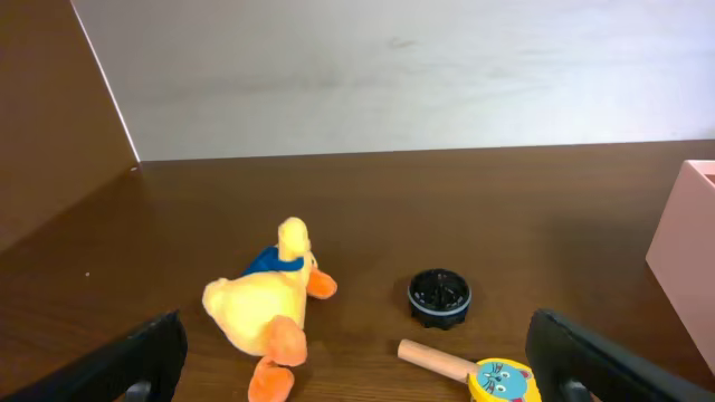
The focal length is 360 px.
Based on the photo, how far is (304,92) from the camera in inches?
23.54

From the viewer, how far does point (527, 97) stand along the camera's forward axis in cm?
55.1

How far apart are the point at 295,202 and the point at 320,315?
215 millimetres

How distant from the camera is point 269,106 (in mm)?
619

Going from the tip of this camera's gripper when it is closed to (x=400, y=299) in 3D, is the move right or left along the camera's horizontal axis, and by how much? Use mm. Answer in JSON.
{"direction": "right", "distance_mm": 39}

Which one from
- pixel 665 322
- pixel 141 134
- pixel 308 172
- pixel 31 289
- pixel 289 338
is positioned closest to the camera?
pixel 289 338

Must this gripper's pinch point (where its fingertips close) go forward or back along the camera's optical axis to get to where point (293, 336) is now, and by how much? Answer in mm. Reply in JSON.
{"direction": "forward", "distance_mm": 154}

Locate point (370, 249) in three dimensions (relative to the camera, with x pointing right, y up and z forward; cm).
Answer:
(1.2, -5.2, 40.1)

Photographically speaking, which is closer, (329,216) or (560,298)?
(560,298)

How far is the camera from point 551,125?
22.32 inches

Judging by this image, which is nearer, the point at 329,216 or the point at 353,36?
the point at 329,216

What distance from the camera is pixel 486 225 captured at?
0.42 m

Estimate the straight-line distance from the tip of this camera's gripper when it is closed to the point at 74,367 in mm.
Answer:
59

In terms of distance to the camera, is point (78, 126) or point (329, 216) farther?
point (78, 126)

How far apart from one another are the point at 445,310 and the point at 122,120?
2.248 feet

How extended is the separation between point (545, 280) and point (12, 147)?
0.68 meters

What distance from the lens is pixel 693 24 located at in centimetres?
47.6

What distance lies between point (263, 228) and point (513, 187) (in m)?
0.33

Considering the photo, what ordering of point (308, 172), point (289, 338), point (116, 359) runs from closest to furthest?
1. point (116, 359)
2. point (289, 338)
3. point (308, 172)

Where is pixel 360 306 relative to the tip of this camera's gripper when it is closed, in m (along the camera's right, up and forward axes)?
(0.002, -0.062, 0.236)

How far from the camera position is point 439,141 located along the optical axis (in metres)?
0.61

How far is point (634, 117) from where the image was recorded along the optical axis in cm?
54.4

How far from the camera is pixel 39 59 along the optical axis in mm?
535

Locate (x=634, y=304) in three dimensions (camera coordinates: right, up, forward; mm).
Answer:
(230, -86, 300)

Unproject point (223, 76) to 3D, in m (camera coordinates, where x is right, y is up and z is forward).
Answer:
(-0.226, 0.210, 0.604)

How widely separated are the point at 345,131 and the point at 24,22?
49.0 cm

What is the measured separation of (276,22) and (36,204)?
0.44 m
